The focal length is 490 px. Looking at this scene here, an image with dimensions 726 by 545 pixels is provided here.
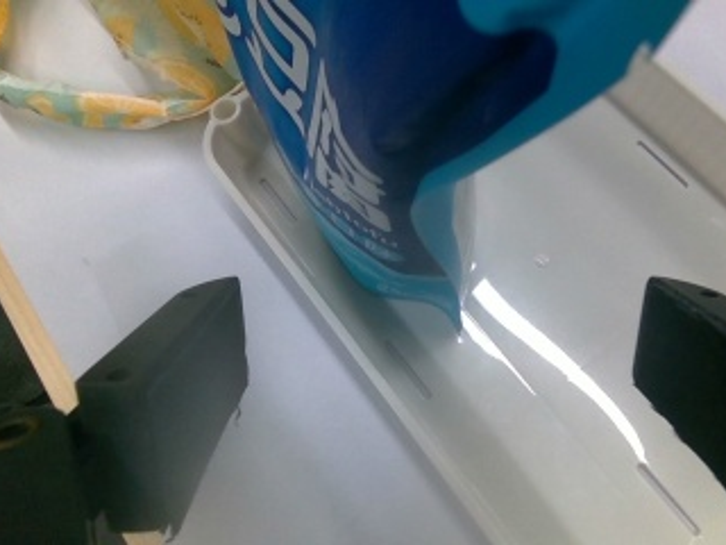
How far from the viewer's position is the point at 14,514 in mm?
52

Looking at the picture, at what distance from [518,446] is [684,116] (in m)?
0.182

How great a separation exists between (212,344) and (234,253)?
19.2 centimetres

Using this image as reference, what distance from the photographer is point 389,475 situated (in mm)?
229

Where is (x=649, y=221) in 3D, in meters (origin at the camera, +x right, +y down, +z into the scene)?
(0.148, -0.026, 0.245)

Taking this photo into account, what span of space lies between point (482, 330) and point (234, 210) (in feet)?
0.490

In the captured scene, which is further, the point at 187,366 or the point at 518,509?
the point at 518,509

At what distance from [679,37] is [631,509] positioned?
260mm

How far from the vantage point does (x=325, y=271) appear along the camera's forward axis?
0.857ft

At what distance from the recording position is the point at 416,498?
224mm

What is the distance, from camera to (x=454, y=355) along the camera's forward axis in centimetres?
24.0

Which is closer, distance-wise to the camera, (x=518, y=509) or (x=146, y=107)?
(x=518, y=509)

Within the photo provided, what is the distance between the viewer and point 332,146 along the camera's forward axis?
0.366ft

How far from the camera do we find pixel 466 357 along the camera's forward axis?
23.9cm

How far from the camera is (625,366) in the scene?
0.745 ft

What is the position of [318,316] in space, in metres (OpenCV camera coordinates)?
(-0.022, 0.023, 0.255)

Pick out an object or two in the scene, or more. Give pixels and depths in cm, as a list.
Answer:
- bag handle (87,103): 27.8 cm
- tray (552,432): 22.4 cm

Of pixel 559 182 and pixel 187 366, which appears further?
pixel 559 182
